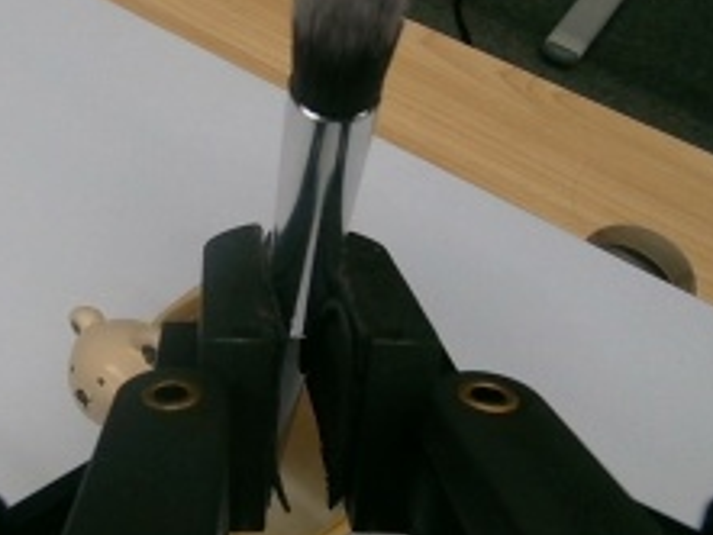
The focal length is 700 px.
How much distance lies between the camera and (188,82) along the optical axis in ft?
1.093

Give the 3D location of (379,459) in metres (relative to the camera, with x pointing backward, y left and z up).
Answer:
(-0.083, -0.002, -0.022)

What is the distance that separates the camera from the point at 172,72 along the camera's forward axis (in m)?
0.335

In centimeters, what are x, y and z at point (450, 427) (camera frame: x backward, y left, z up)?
(-7.2, -0.9, -1.6)

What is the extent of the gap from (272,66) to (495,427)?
33.0 cm

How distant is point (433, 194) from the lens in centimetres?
31.9

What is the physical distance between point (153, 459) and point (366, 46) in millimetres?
42

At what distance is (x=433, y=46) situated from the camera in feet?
1.292

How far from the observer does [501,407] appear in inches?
2.97

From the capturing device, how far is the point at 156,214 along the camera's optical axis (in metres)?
0.294

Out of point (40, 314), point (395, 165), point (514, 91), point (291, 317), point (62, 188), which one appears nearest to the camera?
point (291, 317)

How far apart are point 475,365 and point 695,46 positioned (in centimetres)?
139.3

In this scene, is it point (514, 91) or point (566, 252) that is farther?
point (514, 91)

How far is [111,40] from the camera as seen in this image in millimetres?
341

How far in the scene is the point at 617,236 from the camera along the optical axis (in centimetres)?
34.6

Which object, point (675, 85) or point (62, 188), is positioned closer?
point (62, 188)

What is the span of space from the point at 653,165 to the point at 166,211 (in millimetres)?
236

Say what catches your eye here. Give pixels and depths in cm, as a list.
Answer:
- brush (327, 117): 7.1 cm
